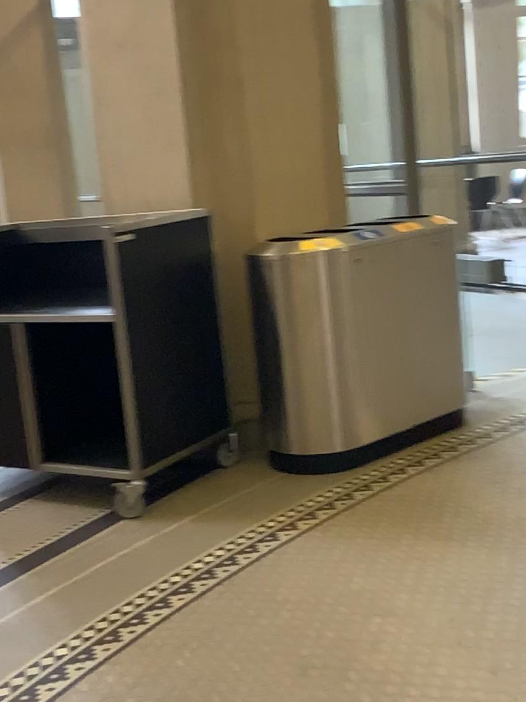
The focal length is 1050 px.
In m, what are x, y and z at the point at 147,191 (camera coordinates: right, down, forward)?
(-0.54, -0.75, 4.89)

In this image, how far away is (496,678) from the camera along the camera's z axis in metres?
2.77

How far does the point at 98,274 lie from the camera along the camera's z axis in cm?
430

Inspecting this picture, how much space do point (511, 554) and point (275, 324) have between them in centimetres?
147

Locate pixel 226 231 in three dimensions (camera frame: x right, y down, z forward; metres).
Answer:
(-0.17, -0.57, 4.94)

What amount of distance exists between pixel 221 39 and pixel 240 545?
236 centimetres

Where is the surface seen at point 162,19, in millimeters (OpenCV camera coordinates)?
(-460, -1517, 4733)

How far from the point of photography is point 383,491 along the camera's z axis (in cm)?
429

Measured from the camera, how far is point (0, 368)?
4895 mm

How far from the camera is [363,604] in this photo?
3264 millimetres

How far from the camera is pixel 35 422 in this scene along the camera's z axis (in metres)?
4.89

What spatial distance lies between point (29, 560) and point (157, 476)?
2.61 feet

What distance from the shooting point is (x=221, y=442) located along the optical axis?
486 centimetres

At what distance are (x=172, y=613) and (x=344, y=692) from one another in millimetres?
748

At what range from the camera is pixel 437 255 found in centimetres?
480

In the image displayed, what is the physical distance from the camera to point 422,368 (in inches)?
190
